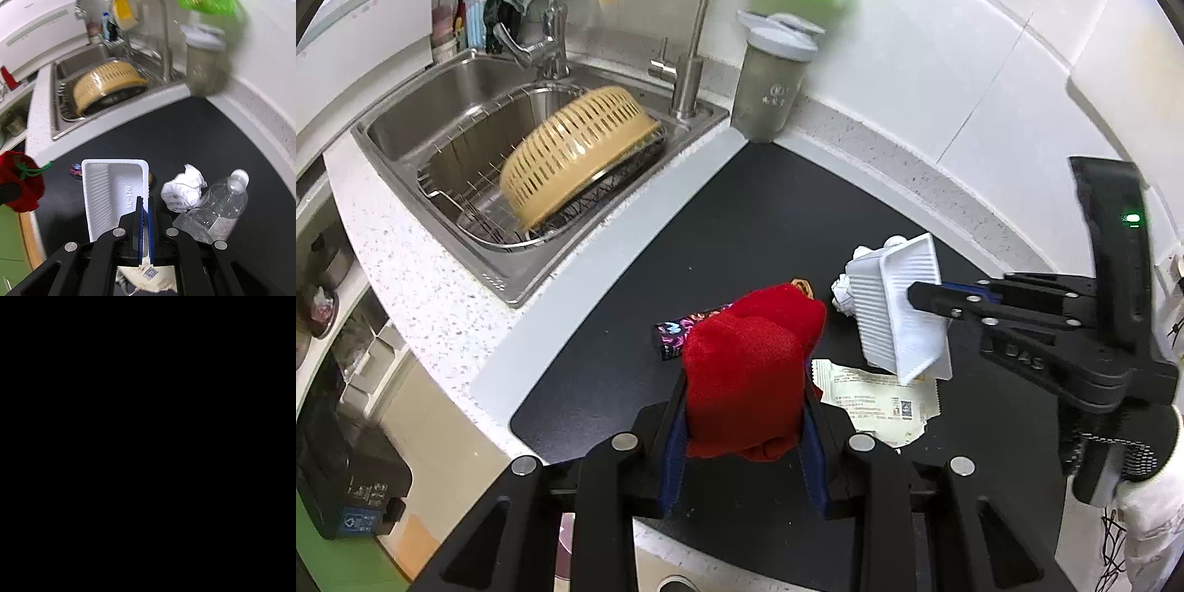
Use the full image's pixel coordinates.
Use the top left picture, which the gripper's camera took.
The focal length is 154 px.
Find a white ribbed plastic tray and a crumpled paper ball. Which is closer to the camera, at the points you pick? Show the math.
White ribbed plastic tray: at (113, 190), depth ≈ 14.9 cm
Crumpled paper ball: at (182, 187), depth ≈ 18.7 cm
Depths: 14.9 < 18.7
Closer: white ribbed plastic tray
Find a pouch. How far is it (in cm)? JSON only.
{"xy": [32, 187], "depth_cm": 12.2}
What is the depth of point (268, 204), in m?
0.197
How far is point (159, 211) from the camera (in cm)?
22.0
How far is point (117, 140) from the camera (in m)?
0.292
